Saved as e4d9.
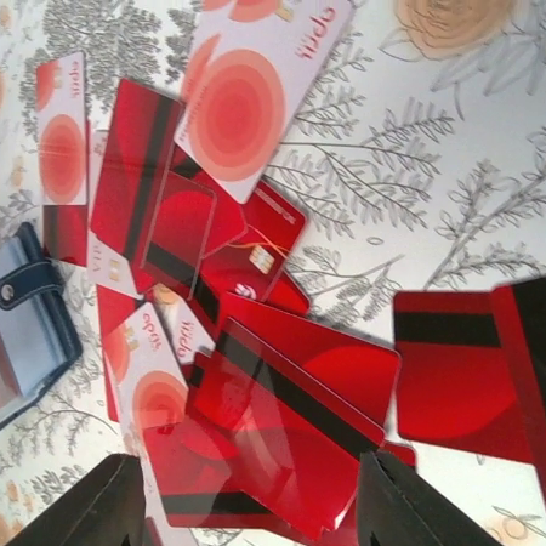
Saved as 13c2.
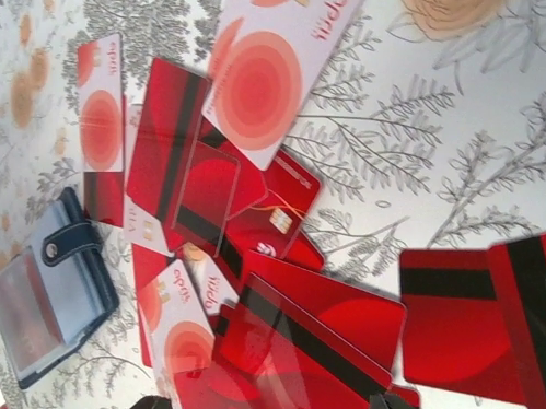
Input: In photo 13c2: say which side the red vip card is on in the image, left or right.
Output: right
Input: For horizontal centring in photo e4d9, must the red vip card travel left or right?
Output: left
